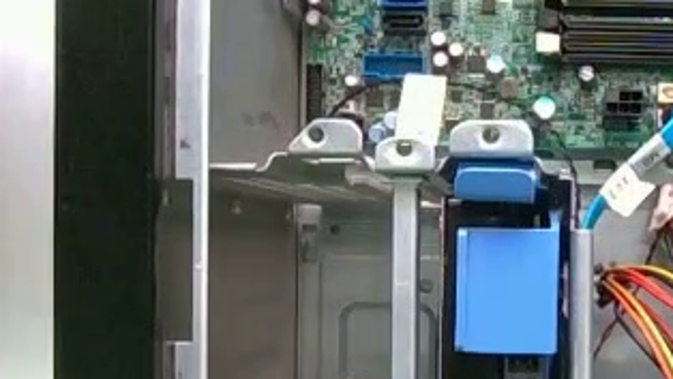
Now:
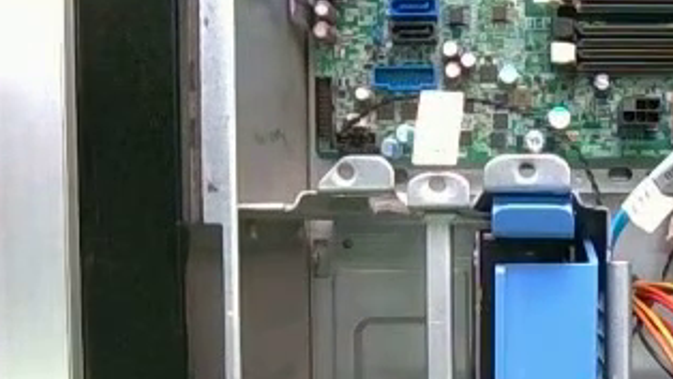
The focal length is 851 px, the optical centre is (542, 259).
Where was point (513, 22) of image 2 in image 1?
[501, 14]
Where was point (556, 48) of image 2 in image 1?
[540, 38]
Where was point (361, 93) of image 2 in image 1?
[350, 80]
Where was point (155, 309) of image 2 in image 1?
[125, 259]
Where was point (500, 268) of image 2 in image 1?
[462, 232]
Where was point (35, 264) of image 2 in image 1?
[30, 243]
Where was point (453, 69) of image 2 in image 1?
[441, 59]
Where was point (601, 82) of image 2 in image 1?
[585, 74]
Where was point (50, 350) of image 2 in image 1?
[42, 328]
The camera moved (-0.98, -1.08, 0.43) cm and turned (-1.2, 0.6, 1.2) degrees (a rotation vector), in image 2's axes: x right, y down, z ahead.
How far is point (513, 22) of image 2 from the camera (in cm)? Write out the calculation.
In image 1: (501, 14)
Lens distortion: small
Without the rotation = (501, 14) rotated by (1.2, -0.6, -1.2) degrees = (486, -5)
Parallax in x = 486 - 513 = -27 px
Pixels from centre = 486 - 542 = -56 px
Depth = (focal length * move right - pixels from centre * move ahead) / parallax = (851 * (-0.98) - (-56) * 0.43) / (-27) = (-833.98 - (-24.08)) / (-27) = -809.9 / (-27) = 30.0 cm
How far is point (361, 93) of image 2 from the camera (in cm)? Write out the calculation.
In image 1: (350, 80)
Lens distortion: small
Without the rotation = (350, 80) rotated by (1.2, -0.6, -1.2) degrees = (336, 65)
Parallax in y = 65 - 93 = -28 px
Pixels from centre = 65 - 259 = -194 px
Depth = (focal length * move down - pixels from centre * move ahead) / parallax = (851 * (-1.08) - (-194) * 0.43) / (-28) = (-919.08 - (-83.42)) / (-28) = -835.66 / (-28) = 29.8 cm
